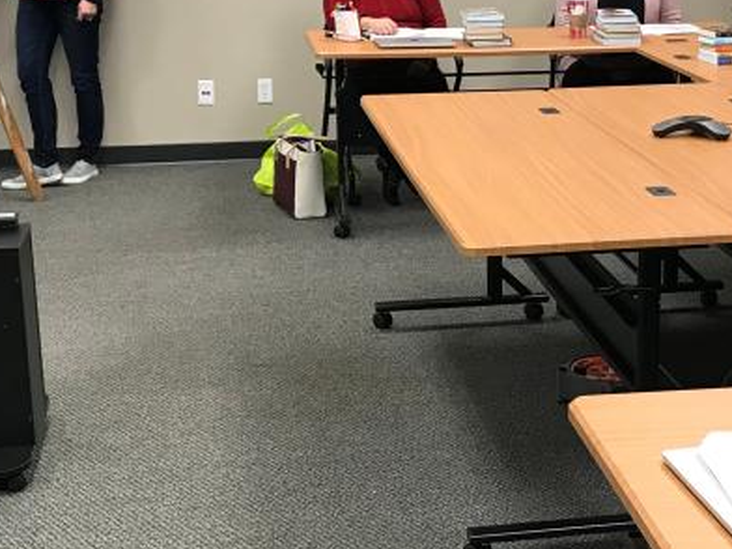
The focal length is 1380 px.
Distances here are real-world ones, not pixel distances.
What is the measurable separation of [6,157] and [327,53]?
211 centimetres

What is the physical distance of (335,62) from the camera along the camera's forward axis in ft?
18.9

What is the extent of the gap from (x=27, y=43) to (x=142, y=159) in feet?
2.54

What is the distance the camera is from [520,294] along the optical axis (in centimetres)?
445

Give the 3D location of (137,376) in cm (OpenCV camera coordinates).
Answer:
(-64, 29, 398)

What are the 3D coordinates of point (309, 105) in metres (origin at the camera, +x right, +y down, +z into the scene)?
(-0.27, -0.82, 6.76)

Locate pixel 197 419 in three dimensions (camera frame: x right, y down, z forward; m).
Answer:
(-0.44, 0.38, 3.68)

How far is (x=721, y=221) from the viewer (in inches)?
105

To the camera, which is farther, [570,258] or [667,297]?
[667,297]

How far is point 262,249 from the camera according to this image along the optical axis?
17.1 feet

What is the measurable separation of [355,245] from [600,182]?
2.24 m

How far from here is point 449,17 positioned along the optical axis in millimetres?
6761

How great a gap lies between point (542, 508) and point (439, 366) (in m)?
0.92

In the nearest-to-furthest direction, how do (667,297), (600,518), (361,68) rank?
(600,518) < (667,297) < (361,68)

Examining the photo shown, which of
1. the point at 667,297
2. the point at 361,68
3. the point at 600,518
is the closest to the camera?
the point at 600,518

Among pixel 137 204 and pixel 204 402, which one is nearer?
pixel 204 402

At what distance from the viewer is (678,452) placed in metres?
1.67

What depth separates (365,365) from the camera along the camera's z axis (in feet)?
13.1

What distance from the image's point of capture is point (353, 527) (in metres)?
3.06

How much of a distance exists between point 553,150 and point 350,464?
35.9 inches

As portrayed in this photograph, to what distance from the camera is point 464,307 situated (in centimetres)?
440

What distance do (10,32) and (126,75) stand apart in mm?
538
